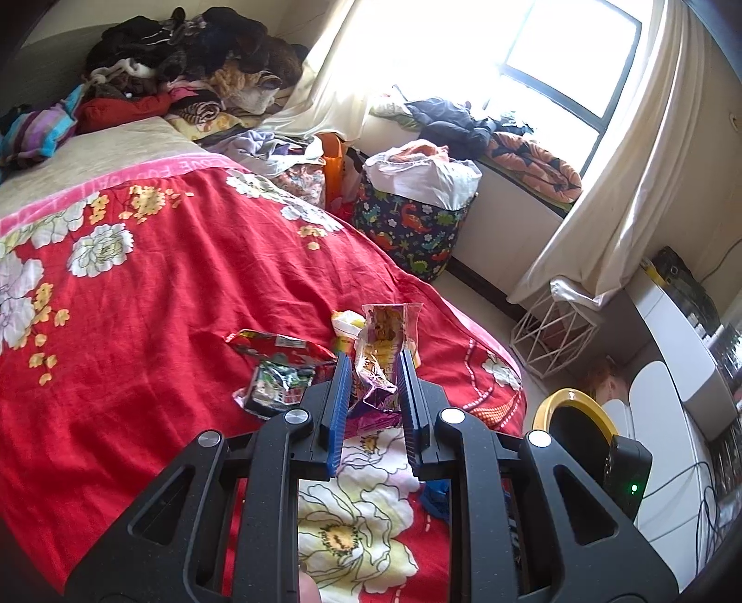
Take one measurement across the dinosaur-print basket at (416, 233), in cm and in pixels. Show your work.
True size ~ 49.7 cm
Edge pixels: (352, 220), (456, 238)
Size in the image = sqrt((456 - 352)**2 + (238 - 220)**2) = 106 px
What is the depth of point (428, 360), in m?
0.33
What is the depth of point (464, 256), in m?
1.54
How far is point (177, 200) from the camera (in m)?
0.37
